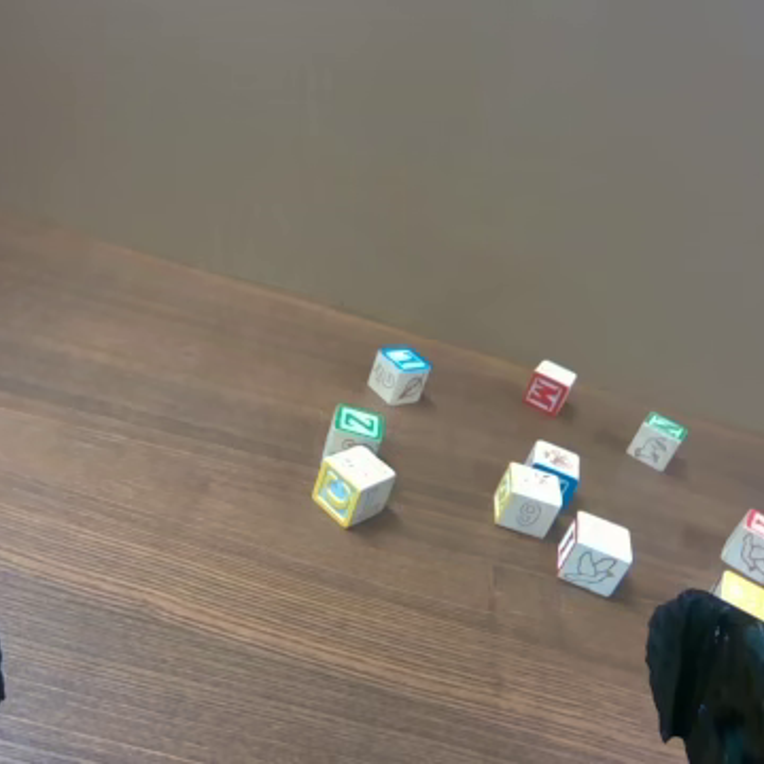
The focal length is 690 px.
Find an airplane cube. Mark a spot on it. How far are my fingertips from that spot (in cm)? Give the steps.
Where the fingertips would meet: at (330, 627), depth ≈ 9.5 cm
Airplane cube: at (597, 542), depth ≈ 37.4 cm
Forward = object depth - fingertip depth = 37.4 - 9.5 = 27.9 cm
Right of the fingertips ≈ 14.3 cm
Down from the fingertips ≈ 5.3 cm
Distance = √(forward² + right² + down²) = √(27.9² + 14.3² + 5.3²) = 31.8 cm
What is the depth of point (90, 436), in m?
0.387
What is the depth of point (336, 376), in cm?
52.0
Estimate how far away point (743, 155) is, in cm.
52.9
